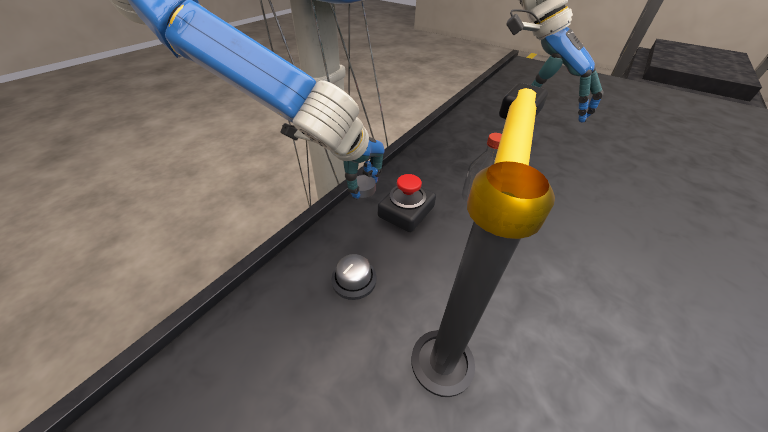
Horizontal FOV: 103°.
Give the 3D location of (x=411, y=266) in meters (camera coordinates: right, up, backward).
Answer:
(0.058, -0.106, -0.653)

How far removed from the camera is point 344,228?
0.726m

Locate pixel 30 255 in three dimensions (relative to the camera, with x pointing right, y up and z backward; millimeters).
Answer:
(-1932, -216, -1691)

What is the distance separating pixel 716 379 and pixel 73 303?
7.466 ft

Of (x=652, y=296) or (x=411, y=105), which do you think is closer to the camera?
(x=652, y=296)

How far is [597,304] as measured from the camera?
0.598 meters

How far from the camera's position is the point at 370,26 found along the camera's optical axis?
16.726 ft

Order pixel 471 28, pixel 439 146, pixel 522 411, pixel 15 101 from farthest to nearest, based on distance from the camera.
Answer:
pixel 471 28 → pixel 15 101 → pixel 439 146 → pixel 522 411

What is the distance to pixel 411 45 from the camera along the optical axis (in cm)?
443.1

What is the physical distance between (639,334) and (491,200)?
0.544 metres

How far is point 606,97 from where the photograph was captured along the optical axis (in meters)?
1.276

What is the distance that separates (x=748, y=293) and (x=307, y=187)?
2.012m

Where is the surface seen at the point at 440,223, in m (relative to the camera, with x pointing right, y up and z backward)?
(0.136, -0.018, -0.744)

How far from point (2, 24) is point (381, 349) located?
17.531ft

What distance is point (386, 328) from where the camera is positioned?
55.5 centimetres

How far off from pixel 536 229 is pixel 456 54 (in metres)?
4.601

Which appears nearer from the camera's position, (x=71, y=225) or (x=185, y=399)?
(x=185, y=399)

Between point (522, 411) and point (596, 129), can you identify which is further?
point (596, 129)

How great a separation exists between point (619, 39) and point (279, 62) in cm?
482.1

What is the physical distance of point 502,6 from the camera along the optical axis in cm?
418.0

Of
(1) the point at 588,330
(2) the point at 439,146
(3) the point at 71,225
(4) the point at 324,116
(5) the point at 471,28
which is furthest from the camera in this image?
(5) the point at 471,28

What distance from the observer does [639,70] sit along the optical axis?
2.104 meters

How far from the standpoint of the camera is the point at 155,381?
0.486 meters
